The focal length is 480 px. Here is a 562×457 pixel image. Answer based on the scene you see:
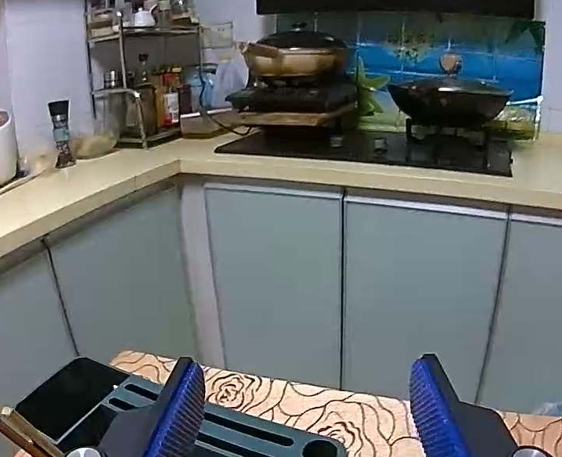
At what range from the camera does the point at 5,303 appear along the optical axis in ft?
2.526

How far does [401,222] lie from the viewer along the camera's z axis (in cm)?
102.0

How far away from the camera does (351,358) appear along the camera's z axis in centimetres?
120.1

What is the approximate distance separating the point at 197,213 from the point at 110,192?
0.966 ft

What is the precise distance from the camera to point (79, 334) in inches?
37.53

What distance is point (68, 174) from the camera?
1119 mm

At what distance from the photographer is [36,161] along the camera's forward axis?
1.150 metres

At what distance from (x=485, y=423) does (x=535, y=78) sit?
1.461 meters

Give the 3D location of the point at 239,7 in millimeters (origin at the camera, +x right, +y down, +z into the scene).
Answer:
(-151, -777, 1569)

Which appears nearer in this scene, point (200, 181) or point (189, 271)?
point (200, 181)

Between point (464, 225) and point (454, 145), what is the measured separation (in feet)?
1.091

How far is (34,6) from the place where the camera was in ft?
3.656

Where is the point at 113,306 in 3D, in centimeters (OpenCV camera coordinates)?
(-38.4, 17.5, 105.0)

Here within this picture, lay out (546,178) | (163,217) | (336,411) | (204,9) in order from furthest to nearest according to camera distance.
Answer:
1. (204,9)
2. (163,217)
3. (546,178)
4. (336,411)

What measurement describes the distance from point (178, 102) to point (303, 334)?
825 millimetres

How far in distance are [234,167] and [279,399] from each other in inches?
28.78

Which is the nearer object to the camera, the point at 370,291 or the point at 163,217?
the point at 370,291

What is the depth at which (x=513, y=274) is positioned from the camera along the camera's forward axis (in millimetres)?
948

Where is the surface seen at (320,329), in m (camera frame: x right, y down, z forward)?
(0.100, 0.255, 1.208)

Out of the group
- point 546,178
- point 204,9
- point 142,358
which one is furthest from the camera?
point 204,9

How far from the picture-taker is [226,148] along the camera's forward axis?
128.0 centimetres

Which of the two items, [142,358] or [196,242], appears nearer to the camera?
[142,358]

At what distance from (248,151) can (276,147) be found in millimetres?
77
